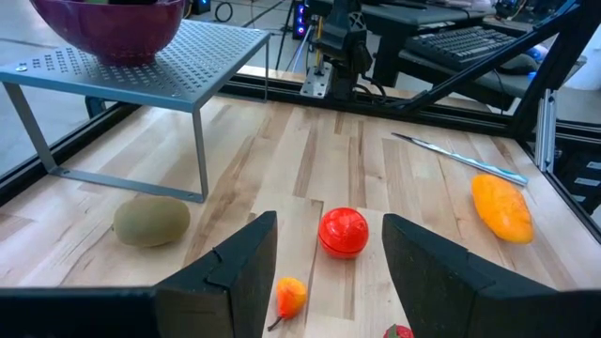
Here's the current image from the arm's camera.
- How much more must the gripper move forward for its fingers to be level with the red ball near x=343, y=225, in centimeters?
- About 18.3 cm.
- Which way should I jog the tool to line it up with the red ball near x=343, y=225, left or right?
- Right.
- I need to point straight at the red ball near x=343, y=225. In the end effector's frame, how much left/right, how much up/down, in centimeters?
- 3.1 cm to the right; 10.6 cm down.
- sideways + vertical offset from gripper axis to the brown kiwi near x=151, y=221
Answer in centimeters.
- 15.8 cm to the left; 9.0 cm down.
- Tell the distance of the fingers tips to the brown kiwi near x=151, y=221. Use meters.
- About 0.245 m.
